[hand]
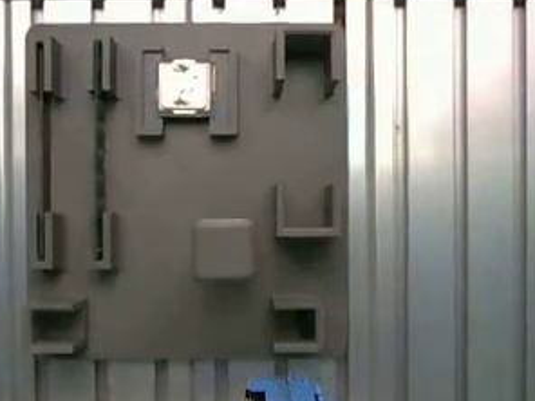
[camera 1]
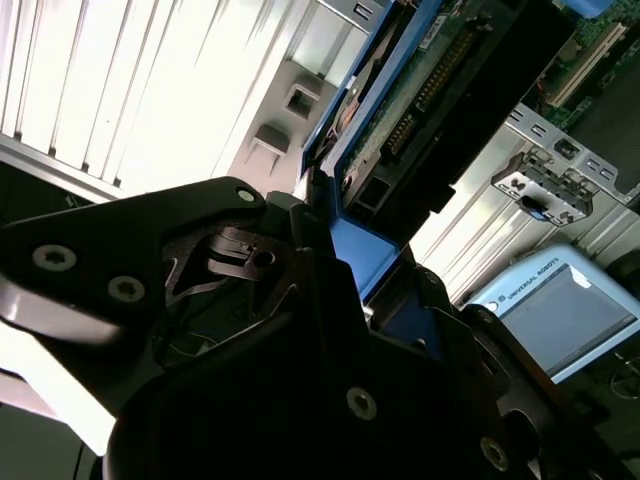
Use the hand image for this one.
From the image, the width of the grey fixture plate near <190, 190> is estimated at two hundred three millimetres.
